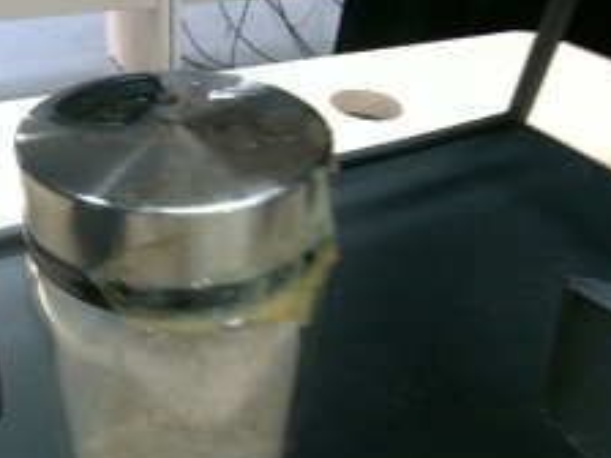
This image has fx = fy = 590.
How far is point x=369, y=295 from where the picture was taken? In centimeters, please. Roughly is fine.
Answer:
26
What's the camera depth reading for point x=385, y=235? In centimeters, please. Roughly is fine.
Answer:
30
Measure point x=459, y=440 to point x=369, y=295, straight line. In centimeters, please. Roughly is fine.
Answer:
7
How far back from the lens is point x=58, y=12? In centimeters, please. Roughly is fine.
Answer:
169
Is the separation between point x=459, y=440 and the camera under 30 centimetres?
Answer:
yes
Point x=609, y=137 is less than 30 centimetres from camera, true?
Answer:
no
